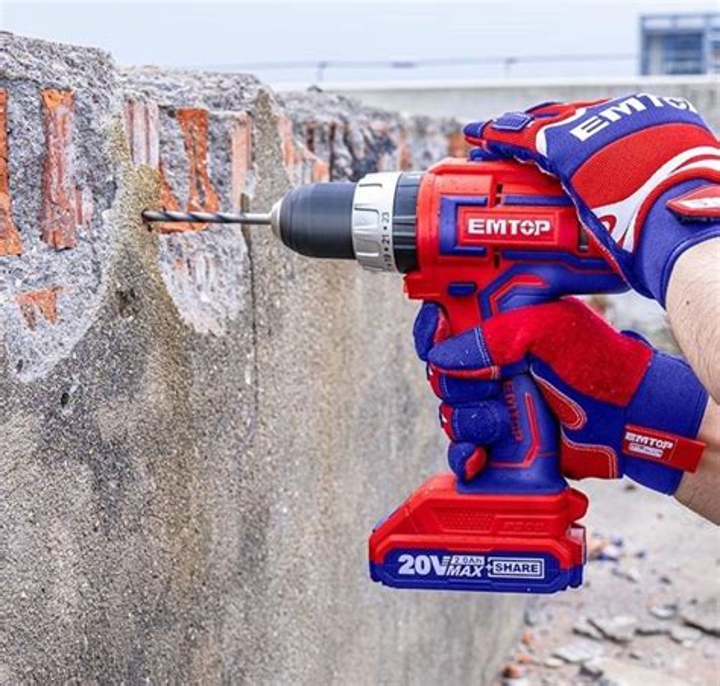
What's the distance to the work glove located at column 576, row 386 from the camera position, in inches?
approximately 32.6 inches
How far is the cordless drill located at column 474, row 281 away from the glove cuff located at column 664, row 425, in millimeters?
approximately 124 millimeters
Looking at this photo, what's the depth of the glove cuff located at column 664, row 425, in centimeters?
approximately 84.3 centimeters
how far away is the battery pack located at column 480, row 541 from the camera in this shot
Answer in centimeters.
approximately 84.9 centimeters
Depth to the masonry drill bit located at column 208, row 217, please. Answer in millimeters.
approximately 838 millimeters
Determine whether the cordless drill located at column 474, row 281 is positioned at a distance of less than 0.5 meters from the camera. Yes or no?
no
